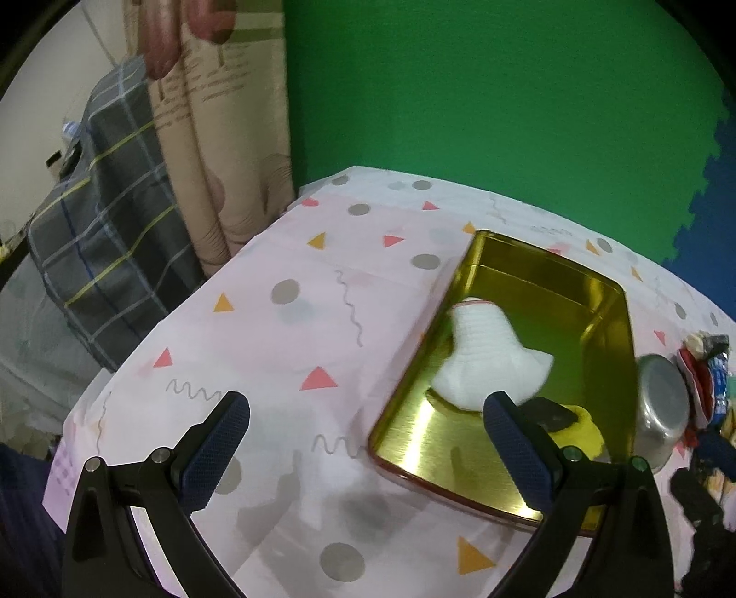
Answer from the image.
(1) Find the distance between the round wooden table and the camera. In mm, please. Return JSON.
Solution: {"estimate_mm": null}
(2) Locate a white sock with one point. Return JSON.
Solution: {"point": [483, 354]}
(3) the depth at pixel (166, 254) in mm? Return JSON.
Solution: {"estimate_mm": 551}
